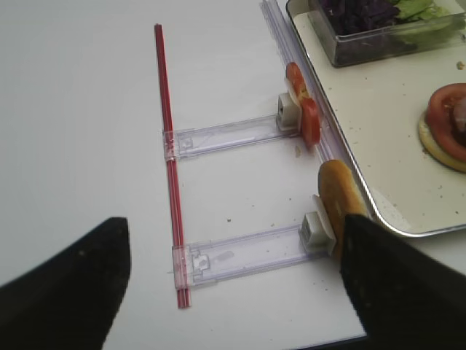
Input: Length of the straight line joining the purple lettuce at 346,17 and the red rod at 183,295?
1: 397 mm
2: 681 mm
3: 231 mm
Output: 1
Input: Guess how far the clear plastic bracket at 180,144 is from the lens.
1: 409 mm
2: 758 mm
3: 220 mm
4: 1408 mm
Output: 1
